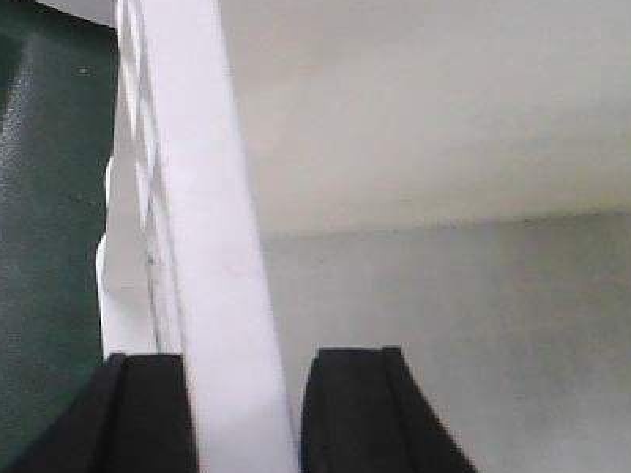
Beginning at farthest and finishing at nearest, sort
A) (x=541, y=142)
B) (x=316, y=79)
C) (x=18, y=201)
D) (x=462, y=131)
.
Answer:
(x=18, y=201), (x=541, y=142), (x=462, y=131), (x=316, y=79)

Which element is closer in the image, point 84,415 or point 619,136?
point 84,415

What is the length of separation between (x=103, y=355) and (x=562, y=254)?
232 mm

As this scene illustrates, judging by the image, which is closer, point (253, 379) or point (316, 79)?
point (253, 379)

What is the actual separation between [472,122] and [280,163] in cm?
7.1

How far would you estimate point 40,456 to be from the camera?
8.3 centimetres

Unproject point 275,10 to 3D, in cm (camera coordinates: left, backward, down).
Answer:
(1.1, -20.9, -6.1)

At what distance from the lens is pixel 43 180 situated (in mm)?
408

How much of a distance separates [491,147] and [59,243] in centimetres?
22.0

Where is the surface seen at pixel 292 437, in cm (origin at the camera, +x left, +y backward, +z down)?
(0.3, -9.9, 2.5)

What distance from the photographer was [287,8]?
0.21m

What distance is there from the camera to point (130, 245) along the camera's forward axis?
30.1cm

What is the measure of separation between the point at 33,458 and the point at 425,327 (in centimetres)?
29.6

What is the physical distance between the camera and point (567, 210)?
40.7cm

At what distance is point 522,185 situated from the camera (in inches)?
14.09

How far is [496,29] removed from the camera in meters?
0.23

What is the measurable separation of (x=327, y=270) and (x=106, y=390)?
27.5 cm

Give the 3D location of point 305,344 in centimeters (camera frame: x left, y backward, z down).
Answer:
(0.5, -35.1, 4.8)

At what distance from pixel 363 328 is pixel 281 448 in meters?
0.26

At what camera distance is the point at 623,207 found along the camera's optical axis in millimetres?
418

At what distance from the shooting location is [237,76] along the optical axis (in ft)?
0.78

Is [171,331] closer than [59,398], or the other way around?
[171,331]

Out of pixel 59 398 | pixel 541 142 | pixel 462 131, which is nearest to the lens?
pixel 462 131
